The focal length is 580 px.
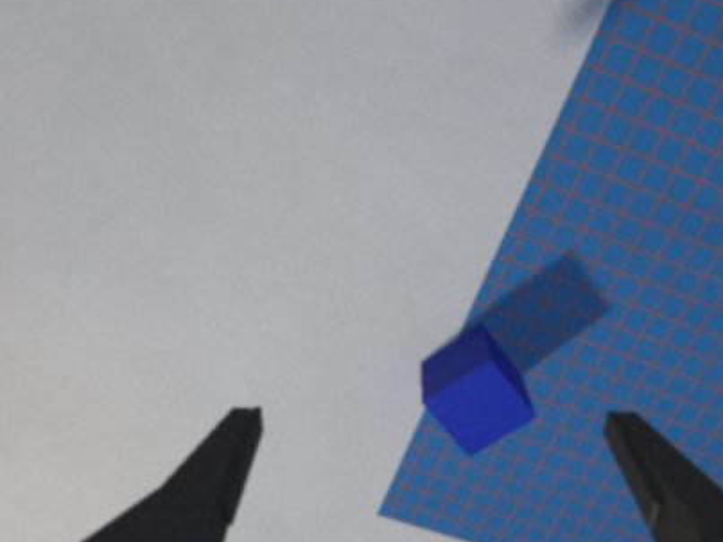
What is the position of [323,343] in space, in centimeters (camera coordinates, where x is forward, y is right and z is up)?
(23.7, -1.4, -3.0)

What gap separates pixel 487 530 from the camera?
26.3 centimetres

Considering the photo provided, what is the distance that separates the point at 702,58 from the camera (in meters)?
0.188

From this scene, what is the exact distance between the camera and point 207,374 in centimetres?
24.6

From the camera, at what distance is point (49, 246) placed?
0.760 feet

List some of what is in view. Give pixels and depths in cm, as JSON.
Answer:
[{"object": "cube", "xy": [474, 392], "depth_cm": 20.4}]

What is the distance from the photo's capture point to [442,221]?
0.215 metres

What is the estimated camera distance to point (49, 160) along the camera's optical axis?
8.66 inches

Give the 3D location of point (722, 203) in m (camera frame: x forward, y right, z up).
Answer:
(0.204, 0.132, 0.024)

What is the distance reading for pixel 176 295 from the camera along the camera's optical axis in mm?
234

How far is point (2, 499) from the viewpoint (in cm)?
27.8
